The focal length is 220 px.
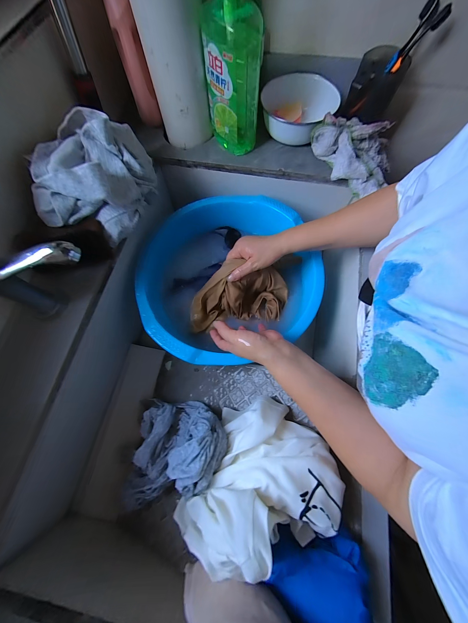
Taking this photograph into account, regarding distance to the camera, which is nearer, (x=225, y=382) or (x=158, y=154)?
(x=225, y=382)

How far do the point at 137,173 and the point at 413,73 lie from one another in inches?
23.35

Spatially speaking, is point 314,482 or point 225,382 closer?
point 314,482

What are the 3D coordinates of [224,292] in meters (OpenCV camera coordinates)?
(-0.020, -0.037, 0.428)

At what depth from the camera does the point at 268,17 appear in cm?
44.0

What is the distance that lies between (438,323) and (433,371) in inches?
1.64

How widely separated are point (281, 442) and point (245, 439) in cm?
4.8

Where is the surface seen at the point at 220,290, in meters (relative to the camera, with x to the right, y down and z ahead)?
(-0.026, -0.041, 0.425)

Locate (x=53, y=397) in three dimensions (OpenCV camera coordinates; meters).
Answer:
(-0.275, 0.131, 0.331)

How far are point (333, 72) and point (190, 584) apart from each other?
0.870 meters

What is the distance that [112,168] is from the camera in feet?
1.191

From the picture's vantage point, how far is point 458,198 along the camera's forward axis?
0.188 m

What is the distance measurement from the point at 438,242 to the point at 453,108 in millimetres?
595

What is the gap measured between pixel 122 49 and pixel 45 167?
0.918 feet

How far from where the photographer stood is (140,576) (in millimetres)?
328

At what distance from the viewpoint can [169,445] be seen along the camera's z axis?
1.286 ft

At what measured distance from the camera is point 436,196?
0.690ft

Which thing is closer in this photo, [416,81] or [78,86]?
[78,86]

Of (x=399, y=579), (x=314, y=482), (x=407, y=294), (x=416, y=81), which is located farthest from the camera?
(x=416, y=81)

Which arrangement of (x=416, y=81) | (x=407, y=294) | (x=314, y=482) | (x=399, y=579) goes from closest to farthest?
(x=407, y=294) → (x=314, y=482) → (x=399, y=579) → (x=416, y=81)

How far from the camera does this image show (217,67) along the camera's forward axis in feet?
1.177

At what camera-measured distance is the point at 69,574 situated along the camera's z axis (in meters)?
0.306

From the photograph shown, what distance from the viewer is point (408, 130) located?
0.554 meters
